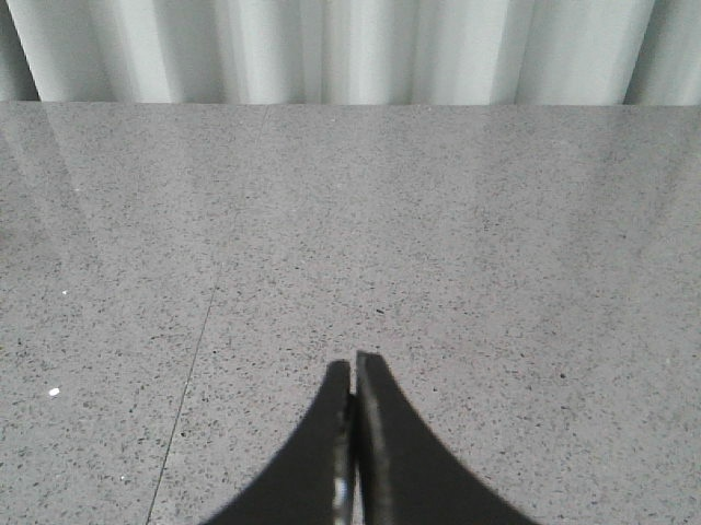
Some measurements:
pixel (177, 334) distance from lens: 37.1 cm.
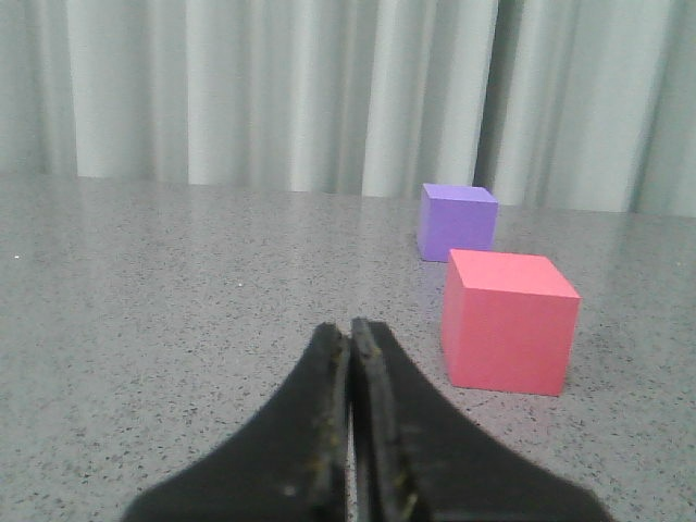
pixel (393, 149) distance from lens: 70.2 cm.
